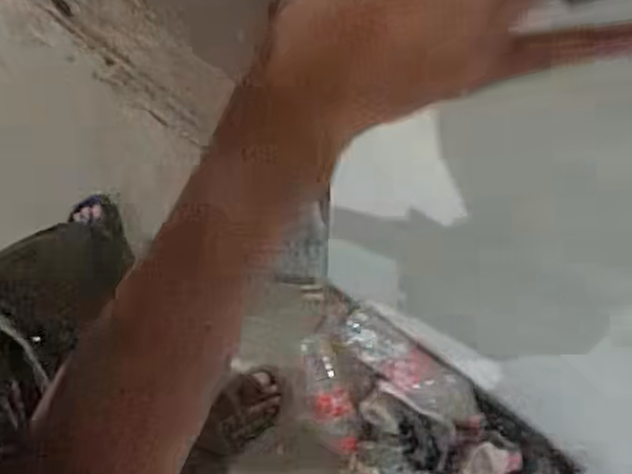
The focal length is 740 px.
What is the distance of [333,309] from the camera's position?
1495mm

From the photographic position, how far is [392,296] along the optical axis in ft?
4.749

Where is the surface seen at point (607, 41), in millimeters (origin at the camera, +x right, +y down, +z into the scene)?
(107, -71, 269)

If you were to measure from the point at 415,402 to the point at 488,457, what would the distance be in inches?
6.37

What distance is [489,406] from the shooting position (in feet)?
4.407

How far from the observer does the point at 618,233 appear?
477mm

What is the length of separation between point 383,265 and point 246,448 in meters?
0.449

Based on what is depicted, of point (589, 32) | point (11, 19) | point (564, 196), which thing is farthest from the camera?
point (11, 19)

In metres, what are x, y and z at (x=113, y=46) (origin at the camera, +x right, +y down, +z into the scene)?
(-0.435, -0.409, 1.582)

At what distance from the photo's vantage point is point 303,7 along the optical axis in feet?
0.948

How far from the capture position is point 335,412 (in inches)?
56.33

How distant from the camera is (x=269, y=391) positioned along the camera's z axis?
1455 mm

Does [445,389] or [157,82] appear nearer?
[445,389]

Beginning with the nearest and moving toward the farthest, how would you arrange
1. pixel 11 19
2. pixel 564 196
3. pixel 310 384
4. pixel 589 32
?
pixel 589 32 < pixel 564 196 < pixel 310 384 < pixel 11 19

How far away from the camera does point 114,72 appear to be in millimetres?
1602

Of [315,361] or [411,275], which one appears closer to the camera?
[411,275]

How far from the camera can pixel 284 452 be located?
1.440m

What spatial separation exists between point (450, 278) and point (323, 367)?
2.158ft

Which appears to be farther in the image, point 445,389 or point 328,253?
point 328,253

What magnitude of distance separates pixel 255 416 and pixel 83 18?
0.906 metres

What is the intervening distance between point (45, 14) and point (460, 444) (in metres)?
1.243

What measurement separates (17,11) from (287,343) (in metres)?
0.939

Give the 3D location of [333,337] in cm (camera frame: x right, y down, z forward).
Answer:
(3.5, 20.2, 148.6)
